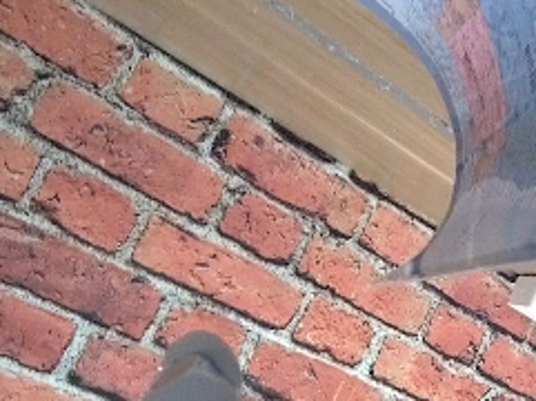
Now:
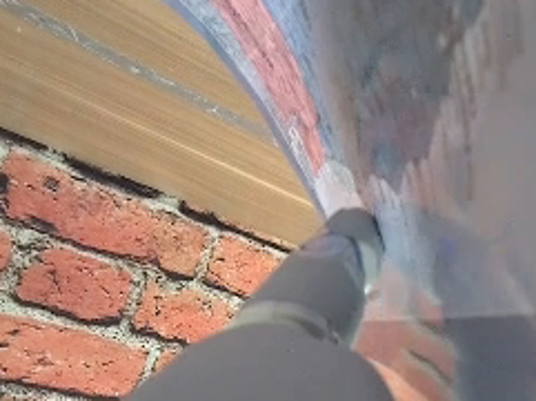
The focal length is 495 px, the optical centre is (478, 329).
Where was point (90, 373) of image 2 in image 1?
[259, 301]
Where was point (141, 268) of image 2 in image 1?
[311, 221]
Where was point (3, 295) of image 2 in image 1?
[211, 225]
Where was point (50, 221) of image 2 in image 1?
[252, 172]
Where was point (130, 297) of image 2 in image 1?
[299, 245]
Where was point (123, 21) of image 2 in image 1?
[328, 4]
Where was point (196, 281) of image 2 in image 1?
[352, 241]
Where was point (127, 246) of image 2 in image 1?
[304, 201]
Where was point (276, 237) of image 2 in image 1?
[424, 213]
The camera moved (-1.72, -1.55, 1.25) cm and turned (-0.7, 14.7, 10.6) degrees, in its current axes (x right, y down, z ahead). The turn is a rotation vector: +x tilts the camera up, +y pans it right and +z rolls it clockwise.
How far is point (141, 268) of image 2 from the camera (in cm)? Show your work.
In image 1: (311, 221)
Lens distortion: small, but non-square pixels can throw off triangulation
Estimated depth ≈ 53.3 cm
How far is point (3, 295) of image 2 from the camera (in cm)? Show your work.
In image 1: (211, 225)
Lens distortion: small, but non-square pixels can throw off triangulation
Estimated depth ≈ 46.3 cm
